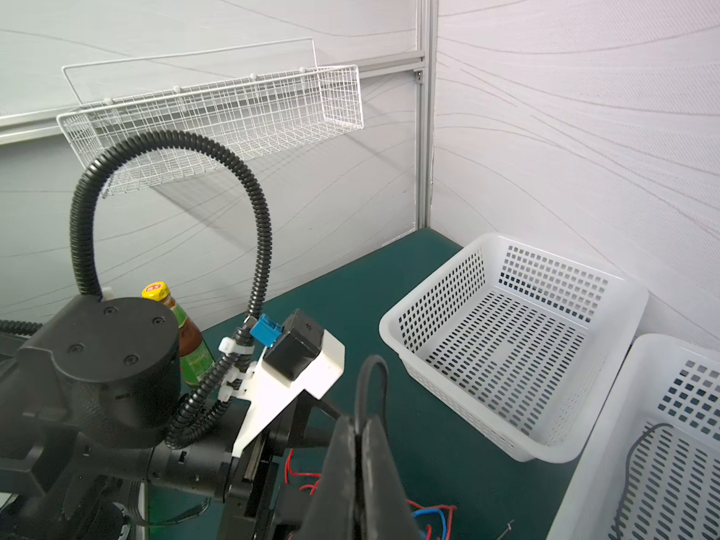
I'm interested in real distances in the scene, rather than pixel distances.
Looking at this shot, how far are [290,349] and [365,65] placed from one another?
58.2 cm

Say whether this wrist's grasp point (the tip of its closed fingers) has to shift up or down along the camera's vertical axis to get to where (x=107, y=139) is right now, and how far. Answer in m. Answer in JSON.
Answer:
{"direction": "up", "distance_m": 0.222}

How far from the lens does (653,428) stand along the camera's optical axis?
1.301 feet

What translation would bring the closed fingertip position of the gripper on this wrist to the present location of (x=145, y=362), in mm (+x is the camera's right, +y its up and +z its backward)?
(-105, 5, -55)

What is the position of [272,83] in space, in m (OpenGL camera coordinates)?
(-0.149, 0.297, -0.503)

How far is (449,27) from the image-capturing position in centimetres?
58.9

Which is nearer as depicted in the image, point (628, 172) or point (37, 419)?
point (37, 419)

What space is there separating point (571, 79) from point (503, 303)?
0.364 meters

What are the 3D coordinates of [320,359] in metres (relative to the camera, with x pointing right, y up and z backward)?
(-0.024, -0.052, -0.190)

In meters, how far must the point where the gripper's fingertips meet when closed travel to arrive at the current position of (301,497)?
0.132

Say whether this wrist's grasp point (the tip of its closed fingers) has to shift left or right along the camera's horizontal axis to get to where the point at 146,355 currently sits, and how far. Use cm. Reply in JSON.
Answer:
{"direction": "left", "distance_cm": 11.0}

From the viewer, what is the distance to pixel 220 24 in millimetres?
451

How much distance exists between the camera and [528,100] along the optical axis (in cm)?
51.6

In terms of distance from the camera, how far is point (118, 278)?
0.534 m

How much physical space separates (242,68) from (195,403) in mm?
506

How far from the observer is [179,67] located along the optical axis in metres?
0.449

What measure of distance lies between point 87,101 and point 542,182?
2.394 feet

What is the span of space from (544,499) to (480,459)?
7.4 cm

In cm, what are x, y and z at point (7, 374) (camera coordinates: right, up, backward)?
(-19.0, -5.2, -16.4)

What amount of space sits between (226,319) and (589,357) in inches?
27.00

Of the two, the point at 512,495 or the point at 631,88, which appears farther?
the point at 631,88

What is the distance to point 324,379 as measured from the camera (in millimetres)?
194

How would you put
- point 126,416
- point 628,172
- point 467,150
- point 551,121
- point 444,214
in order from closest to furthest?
point 126,416 < point 628,172 < point 551,121 < point 467,150 < point 444,214

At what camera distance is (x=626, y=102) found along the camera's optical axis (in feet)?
1.338

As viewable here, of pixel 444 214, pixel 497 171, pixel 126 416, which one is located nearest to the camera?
pixel 126 416

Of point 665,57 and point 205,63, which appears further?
point 205,63

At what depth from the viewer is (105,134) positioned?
1.374 feet
